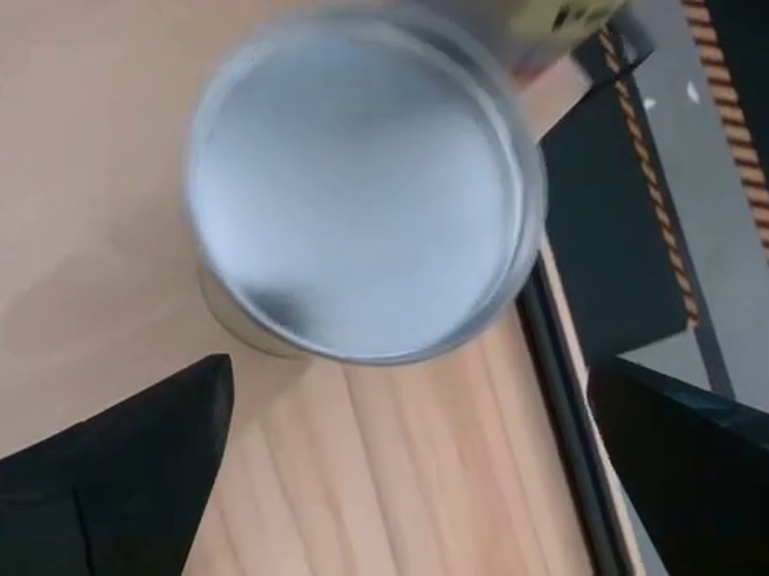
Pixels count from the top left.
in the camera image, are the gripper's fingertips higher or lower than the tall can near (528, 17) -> lower
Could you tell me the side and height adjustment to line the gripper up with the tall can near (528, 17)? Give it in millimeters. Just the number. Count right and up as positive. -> [+29, +71]
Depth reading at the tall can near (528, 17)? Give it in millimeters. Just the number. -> 131
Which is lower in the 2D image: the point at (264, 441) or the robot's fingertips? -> the point at (264, 441)
